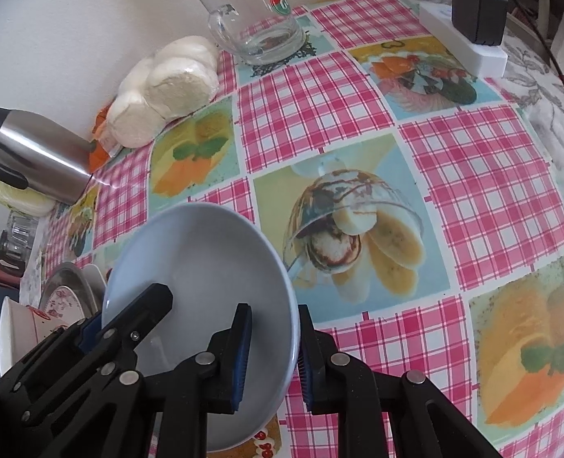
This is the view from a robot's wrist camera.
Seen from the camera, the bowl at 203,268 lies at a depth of 131 mm.
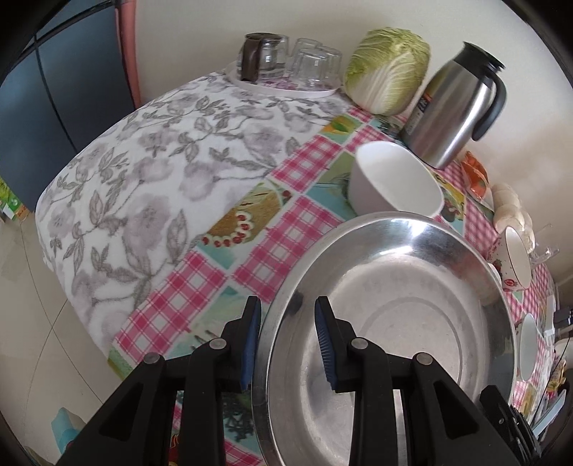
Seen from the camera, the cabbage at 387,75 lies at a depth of 267 mm.
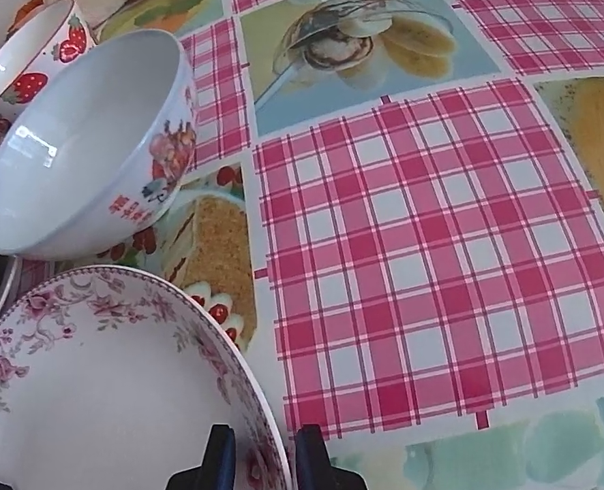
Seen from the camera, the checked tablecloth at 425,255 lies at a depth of 135 mm.
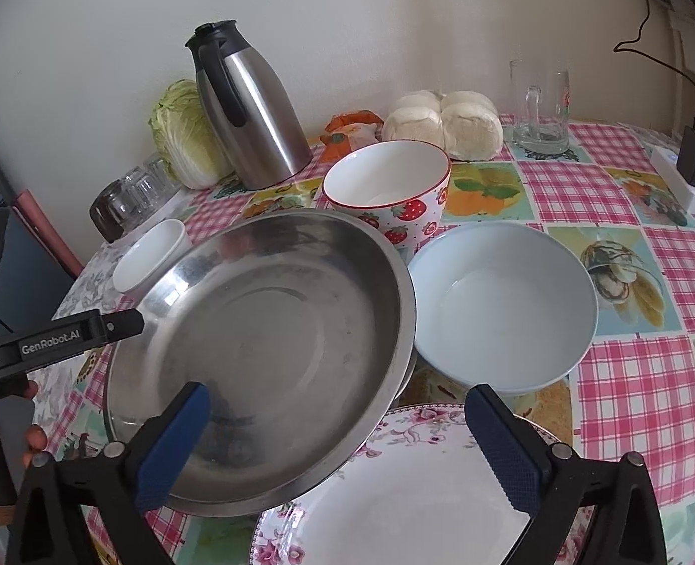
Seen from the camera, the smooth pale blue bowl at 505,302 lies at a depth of 176 mm.
